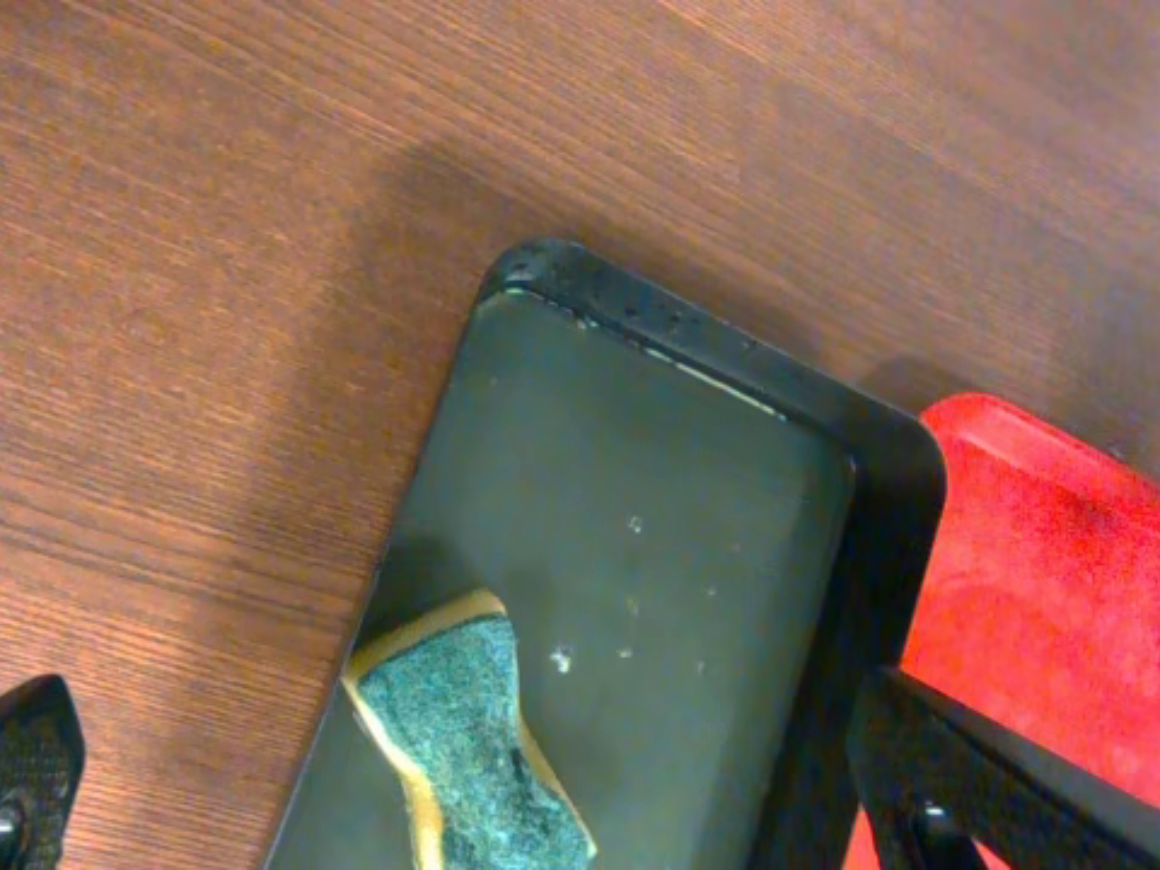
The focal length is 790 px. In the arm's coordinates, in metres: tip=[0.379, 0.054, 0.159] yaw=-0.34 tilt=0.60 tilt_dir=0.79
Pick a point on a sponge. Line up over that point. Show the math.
Sponge: pixel (428, 680)
Where the gripper would land: (324, 578)
Offset right in the image ≈ 0.028 m
Offset up in the image ≈ -0.027 m
Image right, in the arm's axes = (cos(yaw), sin(yaw)) = (cos(-0.34), sin(-0.34)) = (0.943, -0.333)
Image up, in the arm's axes = (-sin(yaw), cos(yaw)) = (0.333, 0.943)
Move = offset right * image right + offset up * image up = 0.028 * (0.943, -0.333) + (-0.027) * (0.333, 0.943) = (0.017, -0.035) m
Target = tip + move = (0.379, 0.054) + (0.017, -0.035) = (0.396, 0.019) m
Distance to move = sqrt(0.017^2 + (-0.035)^2) = 0.039 m
Already lined up (within 0.02 m)? 0.039 >= 0.02, so no
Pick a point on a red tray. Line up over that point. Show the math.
Red tray: pixel (1062, 636)
Where the gripper would land: (324, 578)
Offset right in the image ≈ 0.326 m
Offset up in the image ≈ -0.033 m
Image right, in the arm's axes = (cos(yaw), sin(yaw)) = (cos(-0.34), sin(-0.34)) = (0.943, -0.333)
Image up, in the arm's axes = (-sin(yaw), cos(yaw)) = (0.333, 0.943)
Move = offset right * image right + offset up * image up = 0.326 * (0.943, -0.333) + (-0.033) * (0.333, 0.943) = (0.296, -0.140) m
Target = tip + move = (0.379, 0.054) + (0.296, -0.140) = (0.675, -0.086) m
Distance to move = sqrt(0.296^2 + (-0.140)^2) = 0.327 m
Already lined up (within 0.02 m)? 0.327 >= 0.02, so no
